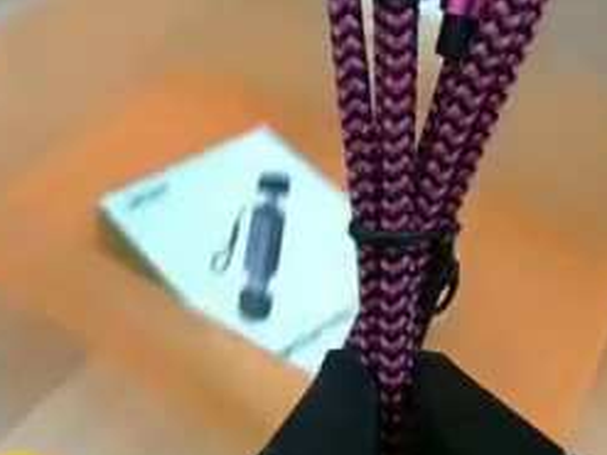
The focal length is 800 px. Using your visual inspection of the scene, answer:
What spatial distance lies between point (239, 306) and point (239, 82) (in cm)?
16.2

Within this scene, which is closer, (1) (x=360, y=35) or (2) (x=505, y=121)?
(1) (x=360, y=35)

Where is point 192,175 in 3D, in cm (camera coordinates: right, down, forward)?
(-4.5, -2.1, 32.6)

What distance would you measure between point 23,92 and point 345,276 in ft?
0.493

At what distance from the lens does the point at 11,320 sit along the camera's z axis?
11.39 inches

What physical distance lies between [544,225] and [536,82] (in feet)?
0.212

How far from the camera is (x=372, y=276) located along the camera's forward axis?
9.2 centimetres

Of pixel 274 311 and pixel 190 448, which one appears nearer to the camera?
pixel 190 448

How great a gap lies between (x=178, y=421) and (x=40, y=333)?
6.3cm

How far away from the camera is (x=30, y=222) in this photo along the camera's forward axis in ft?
0.800

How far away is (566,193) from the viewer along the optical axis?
341 millimetres

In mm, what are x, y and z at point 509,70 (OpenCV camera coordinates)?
(22, -16, 84)

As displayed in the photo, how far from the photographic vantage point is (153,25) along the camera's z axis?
0.385 m

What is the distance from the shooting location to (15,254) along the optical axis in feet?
0.876

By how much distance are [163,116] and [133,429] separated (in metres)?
0.170

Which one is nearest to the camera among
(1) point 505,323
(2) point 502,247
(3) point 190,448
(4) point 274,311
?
(3) point 190,448

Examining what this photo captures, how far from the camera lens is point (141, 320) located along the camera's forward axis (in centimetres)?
25.0

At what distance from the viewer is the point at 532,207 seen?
354mm

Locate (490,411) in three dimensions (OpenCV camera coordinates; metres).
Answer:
(0.020, 0.019, 0.084)

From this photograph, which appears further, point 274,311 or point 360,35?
point 274,311

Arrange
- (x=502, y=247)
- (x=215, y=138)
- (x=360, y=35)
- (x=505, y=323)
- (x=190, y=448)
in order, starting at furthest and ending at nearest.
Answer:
(x=215, y=138) > (x=502, y=247) > (x=505, y=323) > (x=190, y=448) > (x=360, y=35)

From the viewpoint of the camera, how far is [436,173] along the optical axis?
8.8cm

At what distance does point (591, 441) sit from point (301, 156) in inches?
6.91
